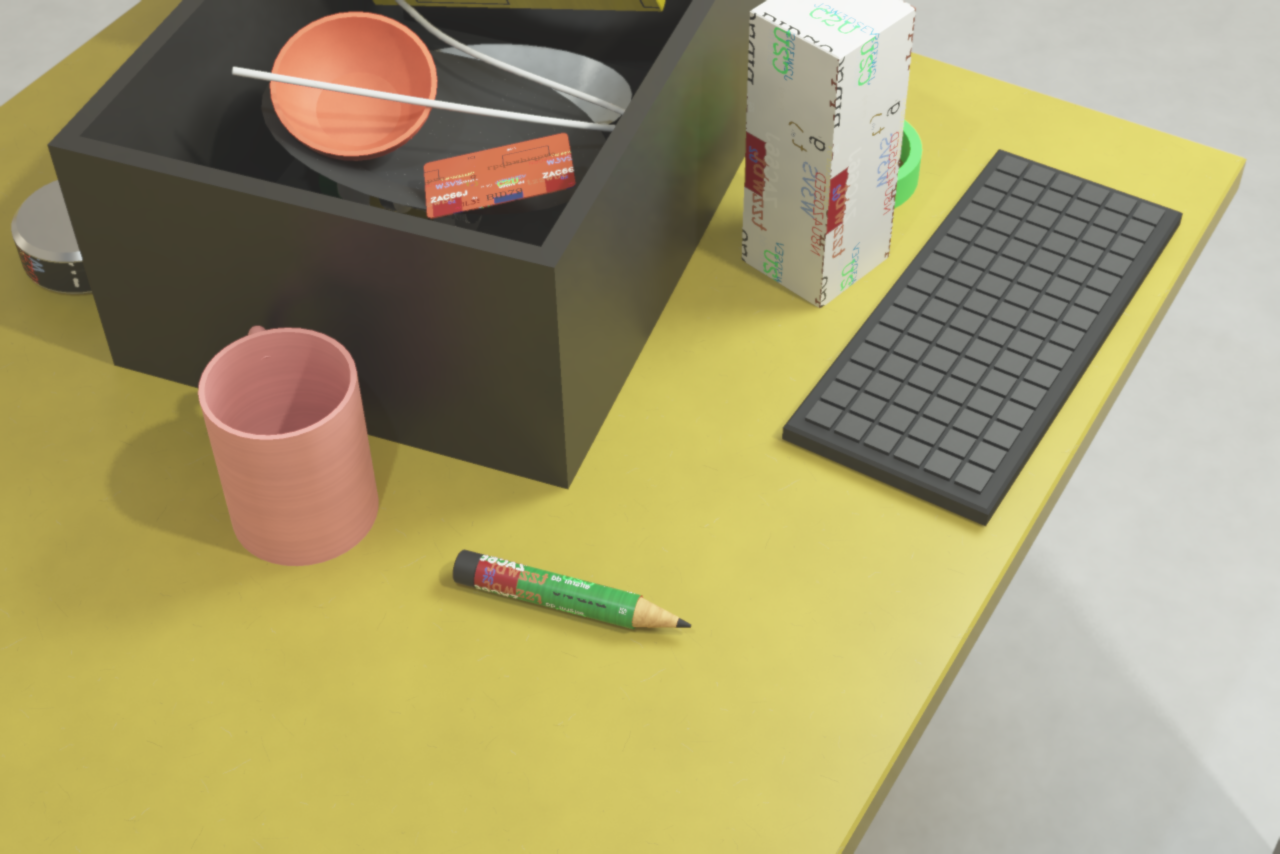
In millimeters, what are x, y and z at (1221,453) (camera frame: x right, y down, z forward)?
(658, 30, 2136)

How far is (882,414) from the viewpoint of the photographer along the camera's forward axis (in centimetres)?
110.0

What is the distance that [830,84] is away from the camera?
106.2cm

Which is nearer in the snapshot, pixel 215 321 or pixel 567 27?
pixel 215 321

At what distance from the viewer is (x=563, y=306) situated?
3.244ft

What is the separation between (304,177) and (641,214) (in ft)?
0.985

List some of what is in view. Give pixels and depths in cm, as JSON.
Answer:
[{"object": "mug", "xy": [299, 472], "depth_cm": 99.3}, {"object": "bowl", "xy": [357, 65], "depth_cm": 114.9}]

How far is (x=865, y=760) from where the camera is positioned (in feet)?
3.130

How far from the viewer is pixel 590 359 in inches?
41.72

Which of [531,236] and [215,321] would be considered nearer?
[215,321]

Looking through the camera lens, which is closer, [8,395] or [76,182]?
[76,182]

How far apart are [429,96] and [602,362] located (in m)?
0.193

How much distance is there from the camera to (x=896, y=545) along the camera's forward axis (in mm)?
1050

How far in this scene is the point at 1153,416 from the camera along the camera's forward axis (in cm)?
217.7

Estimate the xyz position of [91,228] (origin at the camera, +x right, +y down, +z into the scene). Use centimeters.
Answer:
(-31.1, -11.3, 107.1)

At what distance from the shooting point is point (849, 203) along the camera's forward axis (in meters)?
1.139

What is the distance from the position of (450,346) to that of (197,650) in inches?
8.33

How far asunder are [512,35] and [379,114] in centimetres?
26.0
